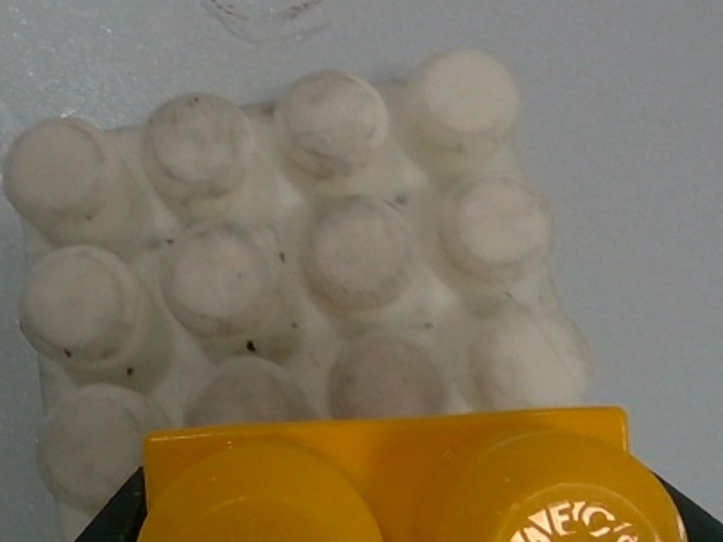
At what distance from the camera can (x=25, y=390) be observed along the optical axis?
0.548ft

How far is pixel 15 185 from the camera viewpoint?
0.152m

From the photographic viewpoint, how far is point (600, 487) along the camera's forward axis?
72mm

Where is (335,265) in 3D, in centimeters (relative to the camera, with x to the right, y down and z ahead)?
(-0.6, -0.1, 15.4)

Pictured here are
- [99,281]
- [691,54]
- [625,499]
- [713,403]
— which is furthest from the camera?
[691,54]

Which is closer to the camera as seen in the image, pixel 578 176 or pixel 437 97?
pixel 437 97

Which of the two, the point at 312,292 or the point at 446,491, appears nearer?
the point at 446,491

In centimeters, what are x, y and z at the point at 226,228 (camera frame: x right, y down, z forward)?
(-3.0, -0.9, 15.5)

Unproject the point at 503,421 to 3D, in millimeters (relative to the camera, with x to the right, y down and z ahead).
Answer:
(17, 18, 85)

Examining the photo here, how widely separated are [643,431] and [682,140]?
0.256 feet

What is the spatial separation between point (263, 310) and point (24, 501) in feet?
0.248

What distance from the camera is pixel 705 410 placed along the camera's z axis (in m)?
0.181

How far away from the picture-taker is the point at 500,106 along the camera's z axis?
16.5 centimetres

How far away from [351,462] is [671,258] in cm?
13.6

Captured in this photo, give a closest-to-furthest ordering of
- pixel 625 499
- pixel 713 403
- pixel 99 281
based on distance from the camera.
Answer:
pixel 625 499 → pixel 99 281 → pixel 713 403

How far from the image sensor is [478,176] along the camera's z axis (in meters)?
0.164

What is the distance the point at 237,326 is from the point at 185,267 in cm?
1.7

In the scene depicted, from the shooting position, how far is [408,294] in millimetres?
157

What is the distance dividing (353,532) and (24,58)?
0.568 ft

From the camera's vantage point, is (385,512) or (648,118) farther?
(648,118)

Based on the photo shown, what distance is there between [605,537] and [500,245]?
0.302 ft

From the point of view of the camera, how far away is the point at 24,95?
18.7cm

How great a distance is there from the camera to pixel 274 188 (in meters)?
0.161
